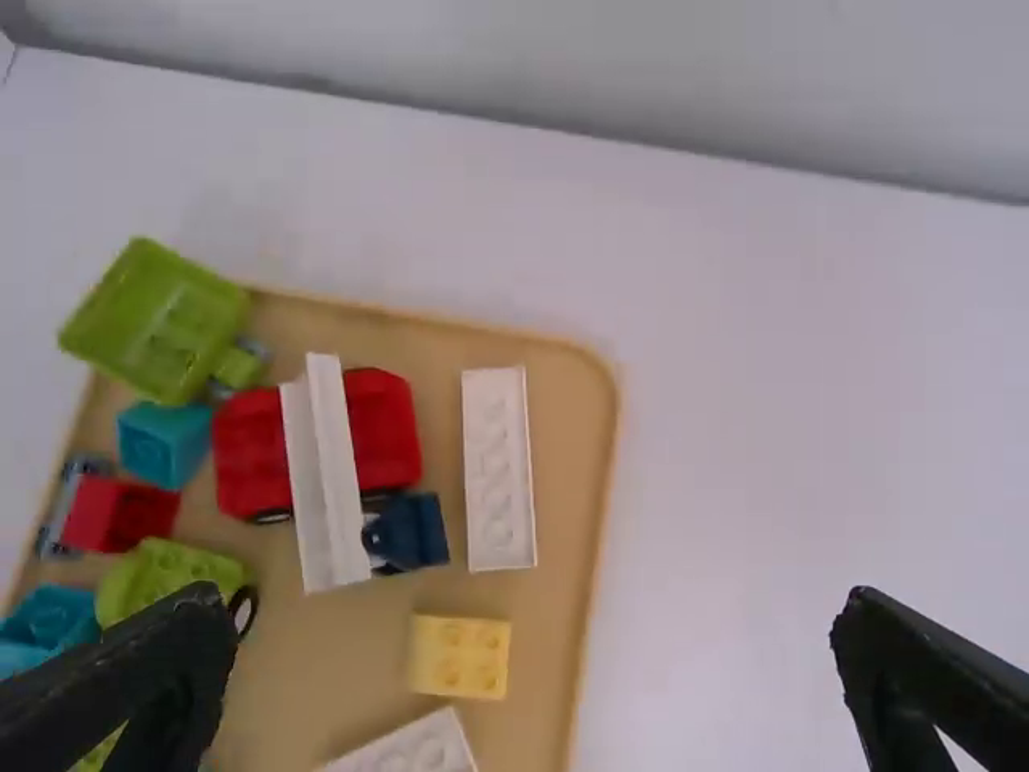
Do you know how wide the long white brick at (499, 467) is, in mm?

32

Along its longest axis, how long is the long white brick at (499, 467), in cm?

10

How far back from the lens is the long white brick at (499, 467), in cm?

30

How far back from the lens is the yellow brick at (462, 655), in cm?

27

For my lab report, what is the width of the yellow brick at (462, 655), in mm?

43

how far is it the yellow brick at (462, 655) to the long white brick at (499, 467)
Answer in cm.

9

